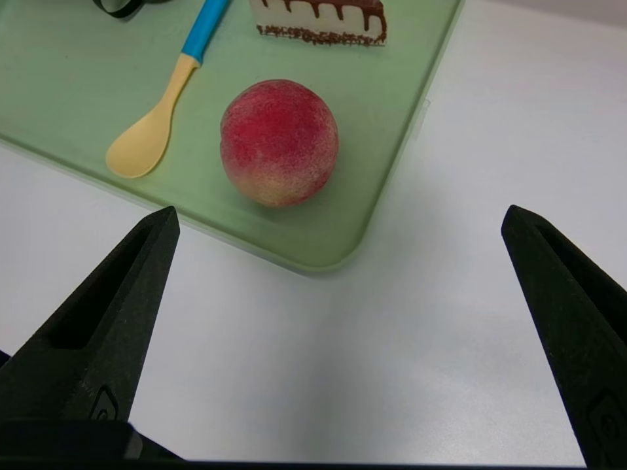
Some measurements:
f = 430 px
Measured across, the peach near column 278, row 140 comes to 6.9 cm.
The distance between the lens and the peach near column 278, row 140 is 22.8 cm.
